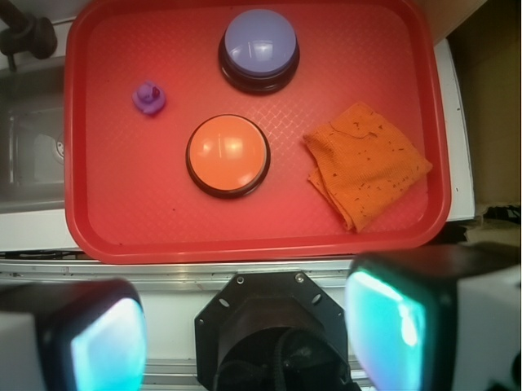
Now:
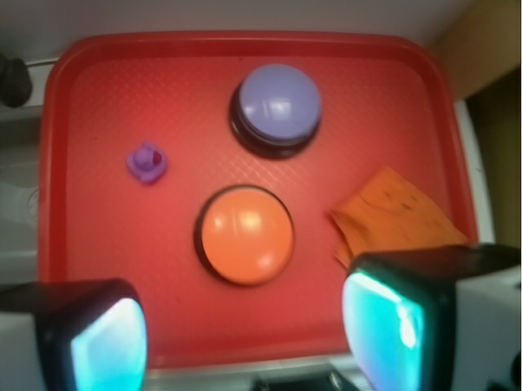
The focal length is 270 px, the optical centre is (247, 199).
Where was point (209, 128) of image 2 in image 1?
[201, 69]
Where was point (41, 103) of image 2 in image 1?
[64, 54]
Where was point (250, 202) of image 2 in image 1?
[231, 127]
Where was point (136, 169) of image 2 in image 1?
[140, 103]
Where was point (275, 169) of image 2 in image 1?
[257, 103]
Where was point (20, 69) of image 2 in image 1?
[47, 27]
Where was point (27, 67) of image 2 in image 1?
[53, 25]
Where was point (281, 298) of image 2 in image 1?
[259, 212]
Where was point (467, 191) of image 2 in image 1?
[440, 125]
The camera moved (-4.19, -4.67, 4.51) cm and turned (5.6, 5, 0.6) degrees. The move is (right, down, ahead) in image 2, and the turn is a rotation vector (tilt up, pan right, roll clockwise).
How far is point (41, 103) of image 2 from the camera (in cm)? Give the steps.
Same point in image 1: (64, 54)
Lens distortion: too large to triangulate
Estimated depth ≈ 24.6 cm
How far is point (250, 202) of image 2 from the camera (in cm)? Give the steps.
Same point in image 1: (231, 127)
Lens distortion: small
Without the rotation = (231, 127) rotated by (-5.6, -5, -0.6) degrees = (207, 154)
Parallax in y = 154 − 202 = -48 px
Pixels from centre = 154 − 199 = -45 px
Depth = (focal length × move down − pixels from centre × move ahead) / parallax = (270 × (-4.67) − (-45) × 4.51) / (-48) = (-1260.9 − (-202.95)) / (-48) = -1057.95 / (-48) = 22.0 cm
